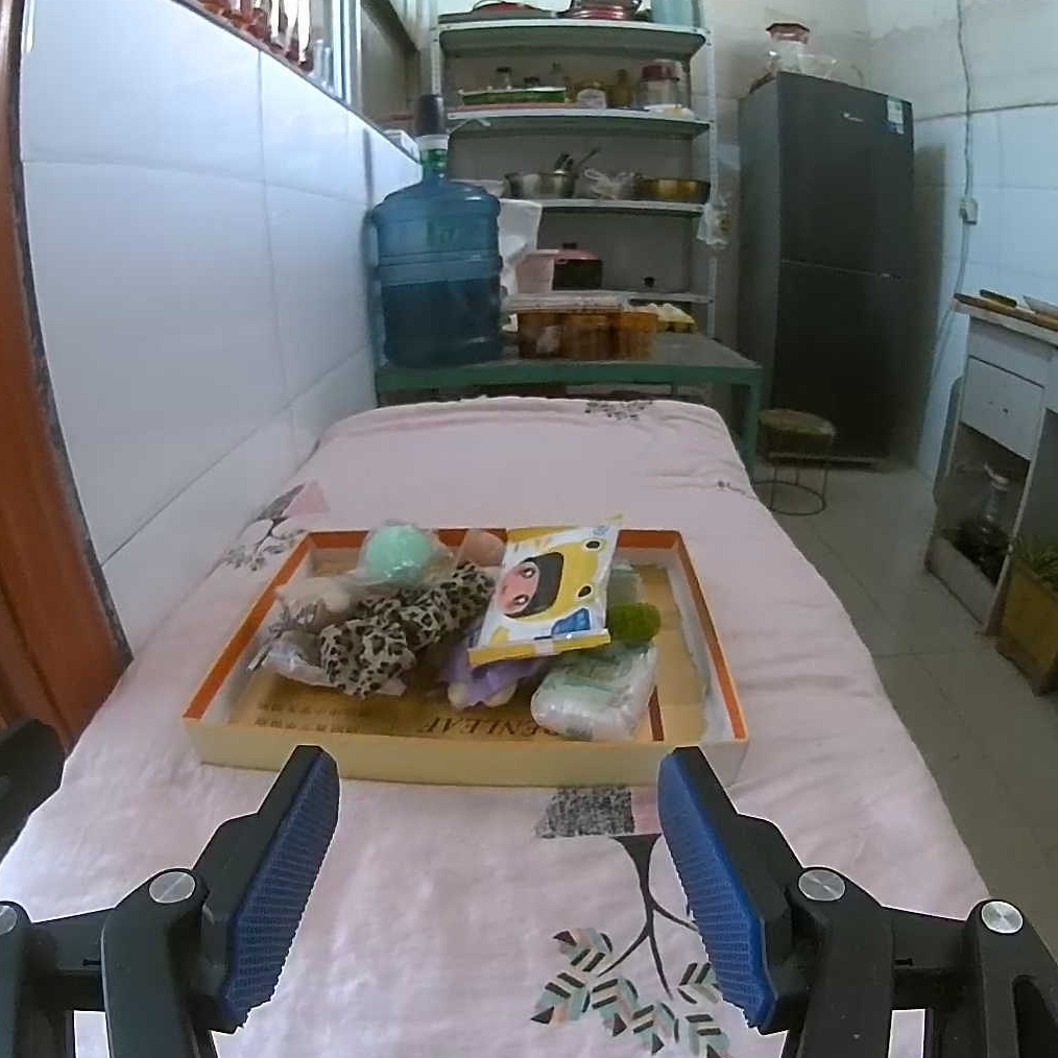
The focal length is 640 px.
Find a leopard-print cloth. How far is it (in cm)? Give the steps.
Pixel: (366, 650)
Endpoints: (326, 672), (490, 575)
Apparent span = sqrt((490 - 326)^2 + (672 - 575)^2) = 191 px
Physical span: about 11.1 cm
Distance from the camera = focal length * physical span / apparent span = 640 * 11.1 / 191 = 37.2 cm
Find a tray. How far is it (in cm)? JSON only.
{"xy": [691, 702], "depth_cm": 36.1}
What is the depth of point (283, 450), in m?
0.78
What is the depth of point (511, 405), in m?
0.87
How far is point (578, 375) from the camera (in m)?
1.24
